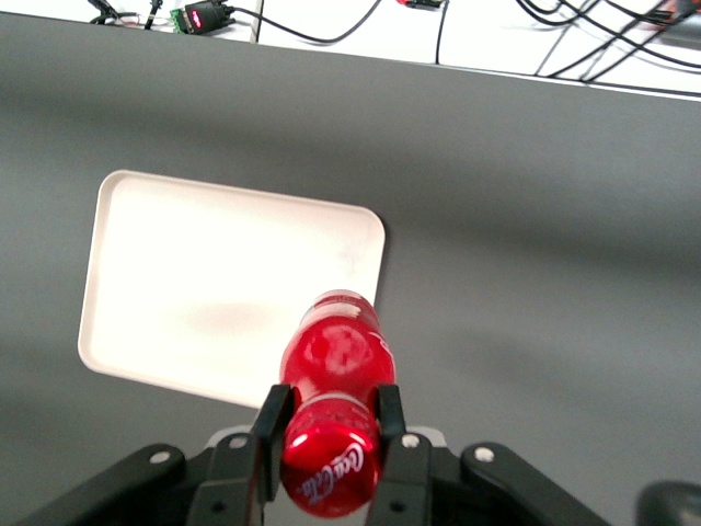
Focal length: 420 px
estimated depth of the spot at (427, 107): 20.0 in
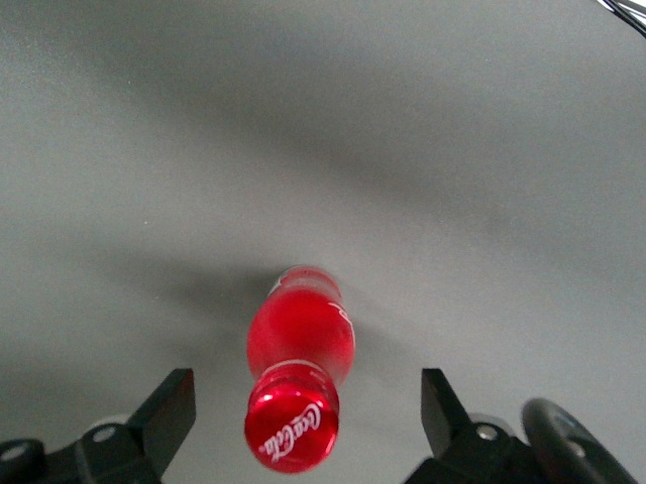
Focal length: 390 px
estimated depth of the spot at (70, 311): 10.9 in
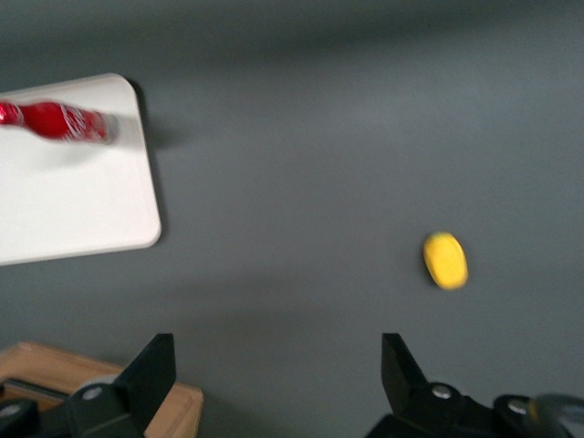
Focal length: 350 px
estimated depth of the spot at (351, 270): 21.5 in
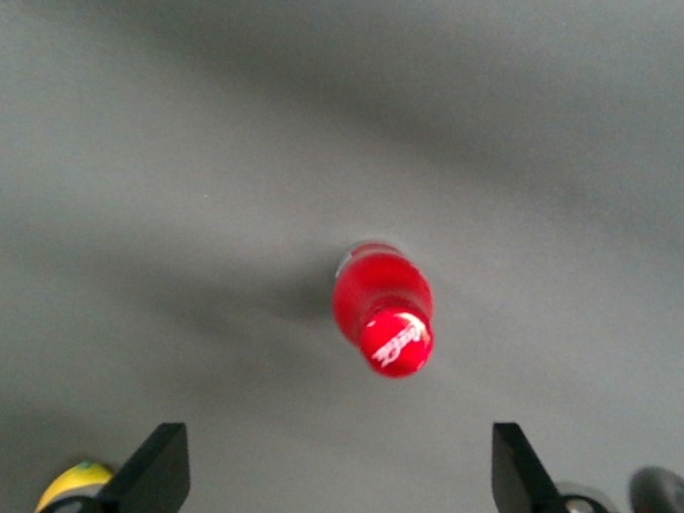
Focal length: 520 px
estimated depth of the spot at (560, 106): 14.4 in
